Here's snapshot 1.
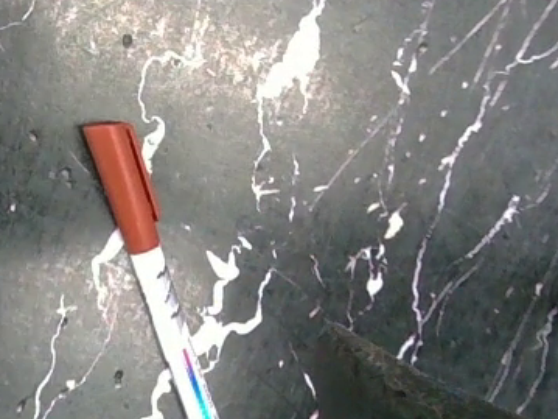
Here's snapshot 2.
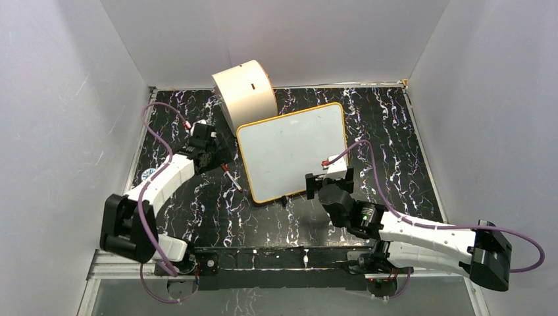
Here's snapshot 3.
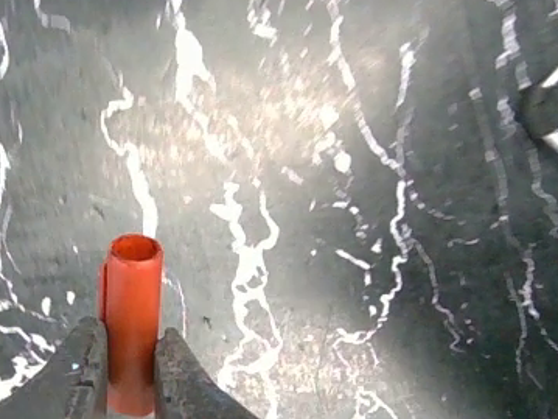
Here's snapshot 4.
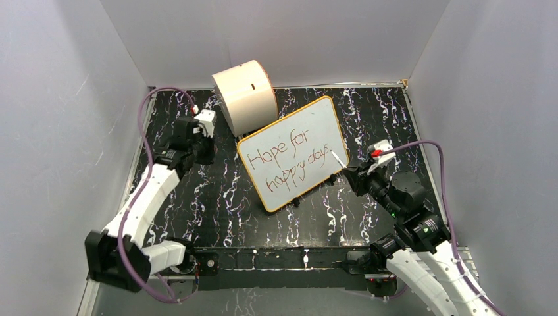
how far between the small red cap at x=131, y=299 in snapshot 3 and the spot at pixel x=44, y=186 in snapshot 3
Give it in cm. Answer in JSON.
{"result_cm": 18.4}
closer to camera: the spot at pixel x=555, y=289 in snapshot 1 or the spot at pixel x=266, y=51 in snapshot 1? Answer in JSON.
{"result": "spot at pixel x=266, y=51 in snapshot 1"}
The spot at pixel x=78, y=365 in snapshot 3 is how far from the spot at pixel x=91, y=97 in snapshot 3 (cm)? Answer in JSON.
{"result_cm": 21.3}
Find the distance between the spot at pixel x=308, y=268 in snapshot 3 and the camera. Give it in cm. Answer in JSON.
{"result_cm": 31.8}
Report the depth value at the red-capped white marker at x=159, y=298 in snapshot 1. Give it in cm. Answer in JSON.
{"result_cm": 20.9}
